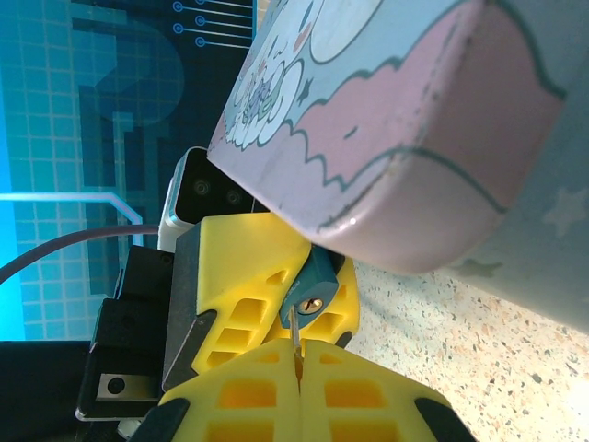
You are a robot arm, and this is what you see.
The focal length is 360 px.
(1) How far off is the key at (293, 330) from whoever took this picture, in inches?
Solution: Its depth is about 4.1 inches.
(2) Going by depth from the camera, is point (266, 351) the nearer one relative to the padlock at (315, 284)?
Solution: yep
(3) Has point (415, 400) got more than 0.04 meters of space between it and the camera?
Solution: yep
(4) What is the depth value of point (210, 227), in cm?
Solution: That's 12.0 centimeters.
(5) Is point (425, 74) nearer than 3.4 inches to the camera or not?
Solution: yep
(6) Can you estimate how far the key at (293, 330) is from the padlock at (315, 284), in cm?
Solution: The distance is about 1.5 centimeters.
